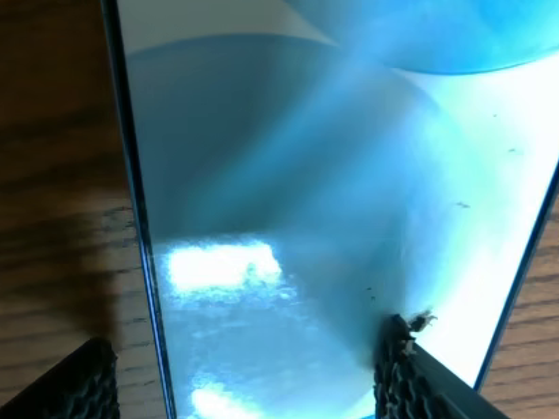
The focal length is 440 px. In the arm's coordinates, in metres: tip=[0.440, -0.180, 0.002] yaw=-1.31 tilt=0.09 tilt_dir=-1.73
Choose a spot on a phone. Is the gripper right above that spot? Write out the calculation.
Phone: at (357, 93)
Spot straight below the gripper: (227, 349)
Gap right in the image ≈ 0.020 m
Gap up in the image ≈ 0.057 m
Image right, in the arm's axes = (cos(yaw), sin(yaw)) = (cos(-1.31), sin(-1.31)) = (0.258, -0.966)
Image up, in the arm's axes = (-sin(yaw), cos(yaw)) = (0.966, 0.258)
Move = gap right × image right + gap up × image up = 0.020 × (0.258, -0.966) + 0.057 × (0.966, 0.258) = (0.060, -0.005) m
Goal = tip + move = (0.440, -0.180) + (0.060, -0.005) = (0.500, -0.185) m
Length of the move = √(0.060² + (-0.005)²) = 0.060 m
Lined up (within 0.02 m)? 0.060 ≥ 0.02, so no
